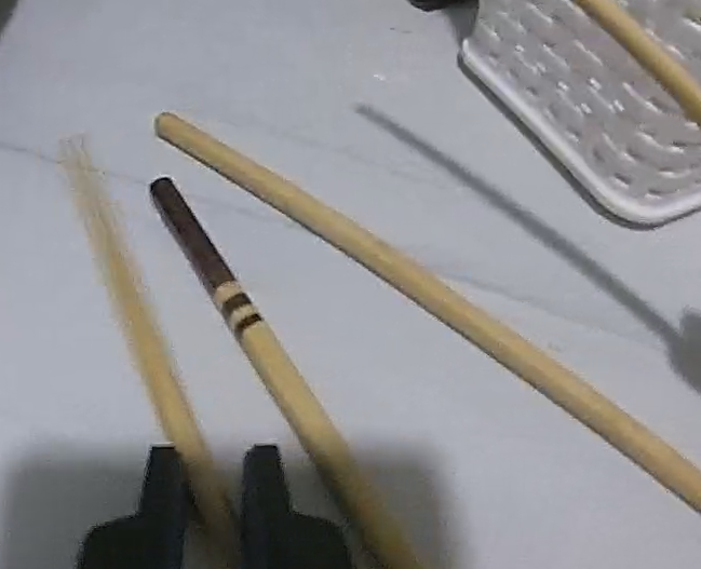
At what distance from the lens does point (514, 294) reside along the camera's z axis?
6.77 inches

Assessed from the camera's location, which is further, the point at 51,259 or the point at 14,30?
the point at 14,30

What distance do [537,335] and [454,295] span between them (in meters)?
0.03

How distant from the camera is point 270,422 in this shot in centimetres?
14.0

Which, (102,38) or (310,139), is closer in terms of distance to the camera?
(310,139)

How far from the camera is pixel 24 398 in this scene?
0.13 metres

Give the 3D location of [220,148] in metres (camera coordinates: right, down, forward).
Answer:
(-0.037, -0.039, 0.186)

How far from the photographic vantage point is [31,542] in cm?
11.4

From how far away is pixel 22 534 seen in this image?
115 mm

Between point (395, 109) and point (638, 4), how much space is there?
90 millimetres

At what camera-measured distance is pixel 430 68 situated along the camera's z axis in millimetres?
235

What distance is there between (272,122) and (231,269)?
0.06 metres

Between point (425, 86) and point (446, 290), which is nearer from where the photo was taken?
point (446, 290)

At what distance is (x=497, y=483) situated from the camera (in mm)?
138

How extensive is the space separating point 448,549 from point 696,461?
7.1cm

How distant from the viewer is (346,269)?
169 millimetres

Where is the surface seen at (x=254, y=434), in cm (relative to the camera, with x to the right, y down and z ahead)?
(-2.0, 3.2, 13.8)

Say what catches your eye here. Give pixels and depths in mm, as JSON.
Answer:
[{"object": "plain wooden chopstick", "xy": [127, 296], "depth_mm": 155}, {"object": "dark-tipped chopstick", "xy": [246, 317], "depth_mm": 152}]
